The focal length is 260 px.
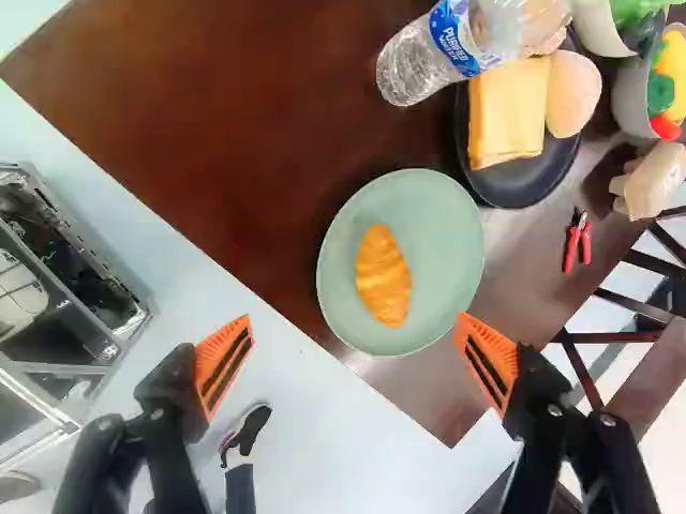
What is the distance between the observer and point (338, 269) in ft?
1.02

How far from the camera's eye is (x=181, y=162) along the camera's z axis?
0.767ft

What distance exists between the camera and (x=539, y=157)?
386 mm

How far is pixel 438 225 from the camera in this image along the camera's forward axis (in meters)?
0.35

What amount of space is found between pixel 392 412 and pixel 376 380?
1358 millimetres

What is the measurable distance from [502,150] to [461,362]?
0.35m

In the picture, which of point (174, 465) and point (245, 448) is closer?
point (174, 465)

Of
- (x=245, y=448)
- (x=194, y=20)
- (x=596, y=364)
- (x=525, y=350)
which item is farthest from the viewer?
(x=596, y=364)

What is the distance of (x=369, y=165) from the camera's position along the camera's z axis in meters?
0.30

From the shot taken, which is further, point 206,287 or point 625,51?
point 206,287

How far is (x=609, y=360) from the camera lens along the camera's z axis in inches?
90.61

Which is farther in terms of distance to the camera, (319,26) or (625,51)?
(625,51)

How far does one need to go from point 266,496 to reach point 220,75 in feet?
6.08

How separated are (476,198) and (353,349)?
11.08 inches

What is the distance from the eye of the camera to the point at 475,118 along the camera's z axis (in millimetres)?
301

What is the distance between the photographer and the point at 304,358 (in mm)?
1210

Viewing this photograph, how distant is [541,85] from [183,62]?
0.39 m

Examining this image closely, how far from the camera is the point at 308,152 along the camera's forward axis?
0.27m

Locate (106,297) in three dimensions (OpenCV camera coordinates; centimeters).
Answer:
(-77.1, 9.7, 78.3)

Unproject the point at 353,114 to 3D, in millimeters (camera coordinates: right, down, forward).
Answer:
(-1, -165, 277)

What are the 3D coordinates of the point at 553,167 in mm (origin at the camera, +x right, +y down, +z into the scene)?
(313, -155, 397)

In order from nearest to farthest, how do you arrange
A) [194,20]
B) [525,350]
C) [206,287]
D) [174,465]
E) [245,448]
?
[174,465]
[525,350]
[194,20]
[206,287]
[245,448]

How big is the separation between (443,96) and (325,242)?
0.748 ft
